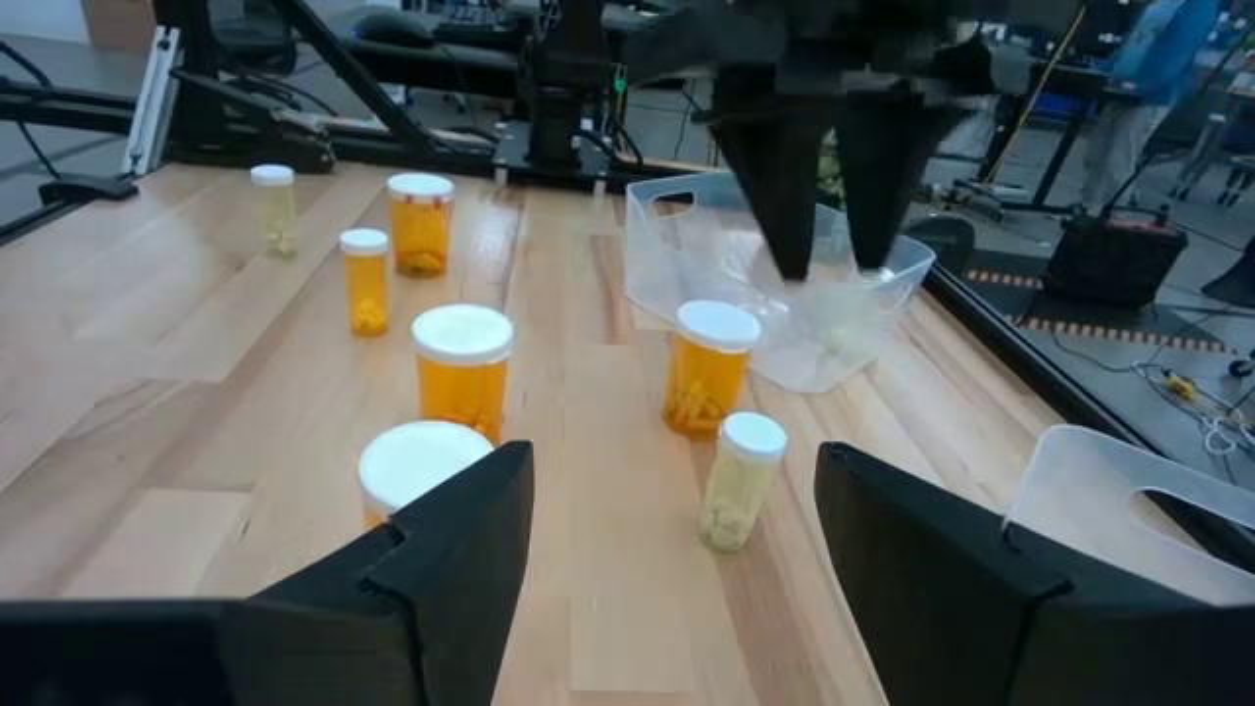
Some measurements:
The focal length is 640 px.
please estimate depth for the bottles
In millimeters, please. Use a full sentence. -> The distance between the lens and the bottles is 339 mm.
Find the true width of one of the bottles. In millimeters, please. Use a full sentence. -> A grasp on one of the bottles requires a jaw opening of about 42 mm.
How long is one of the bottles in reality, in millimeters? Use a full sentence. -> The maximum extent of one of the bottles is roughly 75 mm.
